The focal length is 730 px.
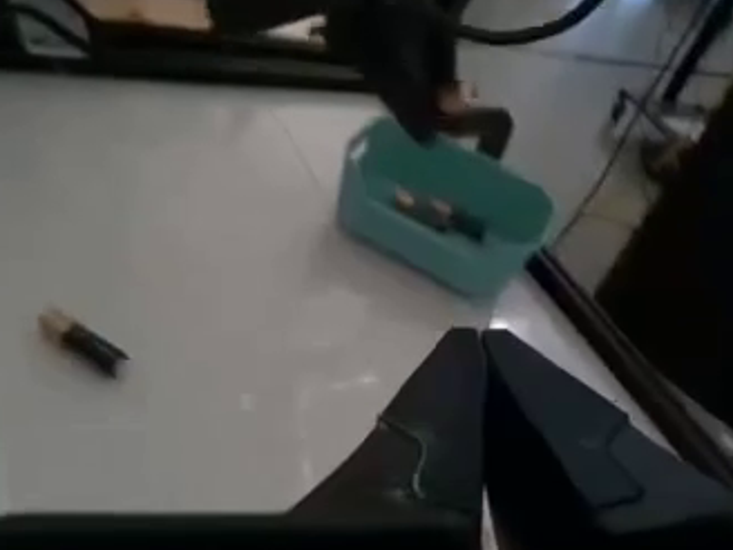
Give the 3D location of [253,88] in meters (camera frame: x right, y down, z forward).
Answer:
(-0.102, -0.171, 0.662)

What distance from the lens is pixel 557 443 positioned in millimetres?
70

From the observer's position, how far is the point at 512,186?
1.841 feet

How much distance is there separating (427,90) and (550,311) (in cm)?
24.6

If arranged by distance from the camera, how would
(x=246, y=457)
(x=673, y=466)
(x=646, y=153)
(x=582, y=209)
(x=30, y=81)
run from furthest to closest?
(x=646, y=153) → (x=582, y=209) → (x=30, y=81) → (x=246, y=457) → (x=673, y=466)

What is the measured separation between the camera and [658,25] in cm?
395.0

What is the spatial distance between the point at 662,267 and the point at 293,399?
1.484 metres

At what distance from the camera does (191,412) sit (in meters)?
0.384

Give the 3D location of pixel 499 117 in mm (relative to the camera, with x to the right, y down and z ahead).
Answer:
(129, -152, 687)

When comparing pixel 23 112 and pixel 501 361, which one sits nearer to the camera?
pixel 501 361

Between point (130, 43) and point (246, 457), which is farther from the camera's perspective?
point (130, 43)

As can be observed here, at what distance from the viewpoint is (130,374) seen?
389 mm

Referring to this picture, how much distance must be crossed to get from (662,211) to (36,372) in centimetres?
156.1

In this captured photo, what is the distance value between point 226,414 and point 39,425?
89 millimetres

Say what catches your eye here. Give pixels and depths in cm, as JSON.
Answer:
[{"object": "green bin", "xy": [445, 213], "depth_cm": 57.6}]

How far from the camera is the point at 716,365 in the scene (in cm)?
168.5

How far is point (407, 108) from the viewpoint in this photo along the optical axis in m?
0.364

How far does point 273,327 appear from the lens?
1.464 feet
